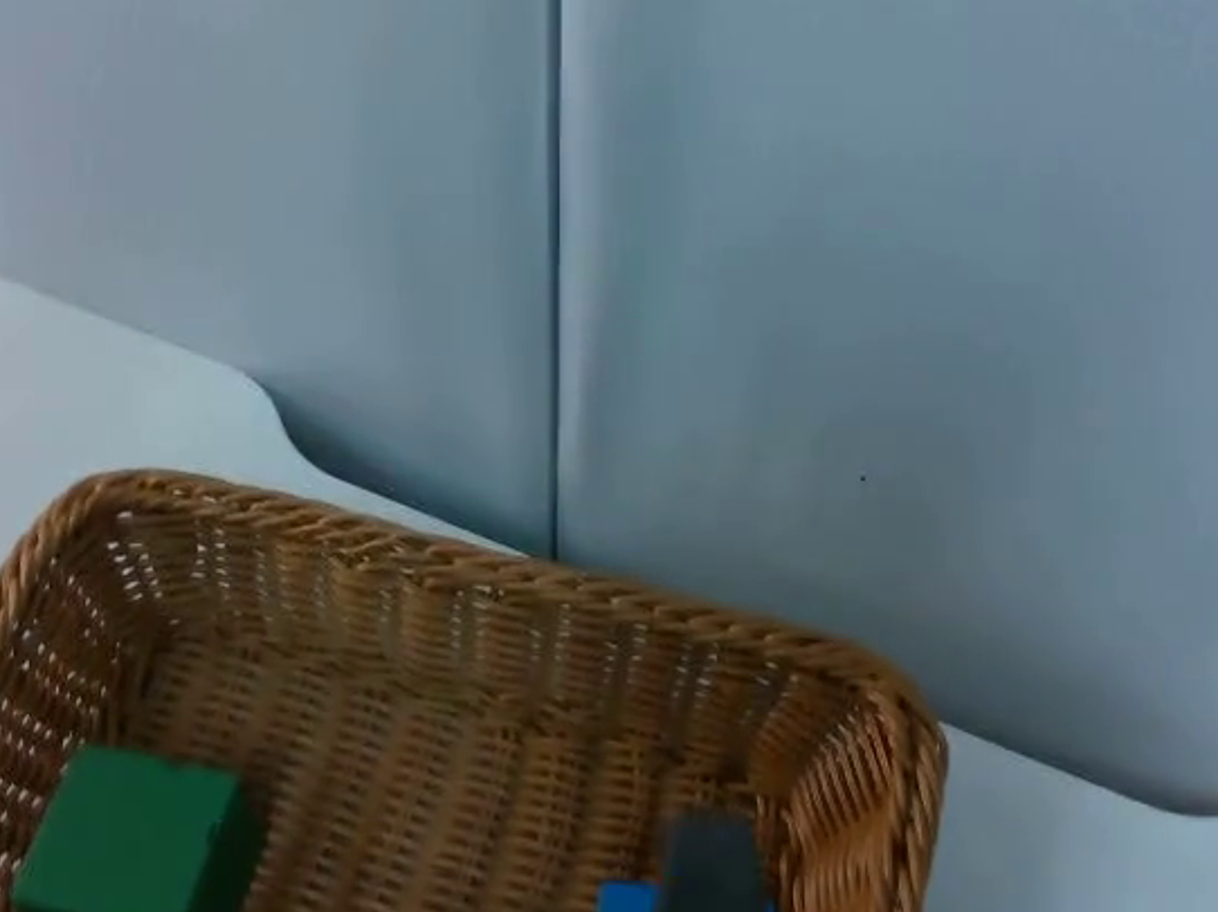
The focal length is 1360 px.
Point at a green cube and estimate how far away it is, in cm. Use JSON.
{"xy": [140, 863], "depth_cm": 38.3}
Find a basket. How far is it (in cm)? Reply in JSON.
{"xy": [470, 733], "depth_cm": 45.8}
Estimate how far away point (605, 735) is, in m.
0.456
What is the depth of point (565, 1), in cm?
33.6
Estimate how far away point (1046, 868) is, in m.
0.450
